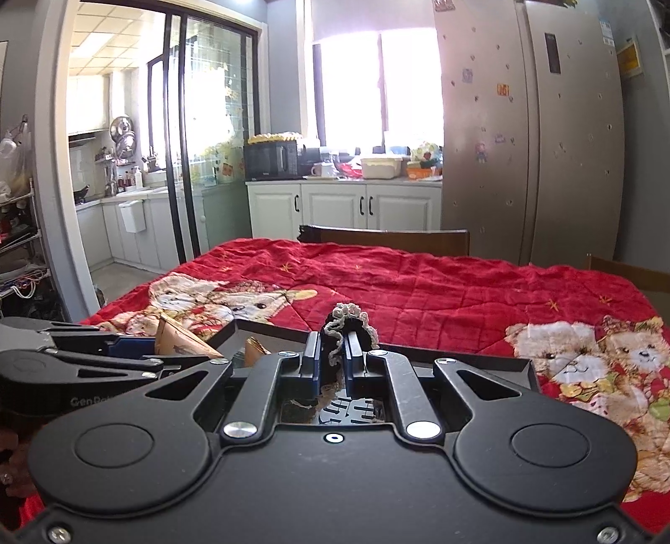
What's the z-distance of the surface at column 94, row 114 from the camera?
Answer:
Estimated at 2.68 meters.
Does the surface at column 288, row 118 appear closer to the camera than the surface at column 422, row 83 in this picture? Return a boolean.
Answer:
False
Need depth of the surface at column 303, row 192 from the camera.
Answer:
Roughly 2.00 meters from the viewpoint.
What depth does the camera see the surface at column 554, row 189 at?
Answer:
Maybe 1.09 meters.
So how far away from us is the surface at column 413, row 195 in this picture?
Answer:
It's 1.73 meters away.
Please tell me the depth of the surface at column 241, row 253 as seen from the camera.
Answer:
The depth is 0.67 meters.
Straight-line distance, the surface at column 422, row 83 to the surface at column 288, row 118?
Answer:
That's roughly 1.07 meters.
